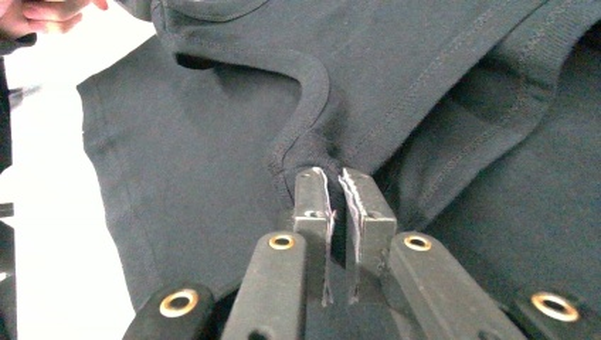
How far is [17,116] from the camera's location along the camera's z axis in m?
0.31

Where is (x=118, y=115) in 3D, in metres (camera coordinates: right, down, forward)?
(-0.147, -0.044, 0.248)

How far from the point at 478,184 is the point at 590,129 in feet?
0.12

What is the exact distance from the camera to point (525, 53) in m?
0.09

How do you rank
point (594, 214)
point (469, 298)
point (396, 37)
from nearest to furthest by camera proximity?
1. point (469, 298)
2. point (594, 214)
3. point (396, 37)

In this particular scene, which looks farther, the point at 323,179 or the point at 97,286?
the point at 97,286

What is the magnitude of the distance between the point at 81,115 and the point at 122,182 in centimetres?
11.7

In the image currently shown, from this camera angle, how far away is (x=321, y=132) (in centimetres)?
14.7

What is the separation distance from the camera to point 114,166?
0.22 metres

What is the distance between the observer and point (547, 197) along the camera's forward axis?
89 millimetres

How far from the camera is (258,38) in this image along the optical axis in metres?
0.21

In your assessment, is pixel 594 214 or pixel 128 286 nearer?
pixel 594 214

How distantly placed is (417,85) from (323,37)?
8.7 cm

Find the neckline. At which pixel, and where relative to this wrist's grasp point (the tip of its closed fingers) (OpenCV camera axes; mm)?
(312, 91), offset (-2, -50, 57)

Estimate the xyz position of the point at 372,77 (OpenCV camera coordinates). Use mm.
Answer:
(36, -46, 154)

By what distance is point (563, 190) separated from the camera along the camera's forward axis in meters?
0.09

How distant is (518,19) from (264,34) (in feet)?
0.51

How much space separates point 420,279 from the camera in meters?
0.06
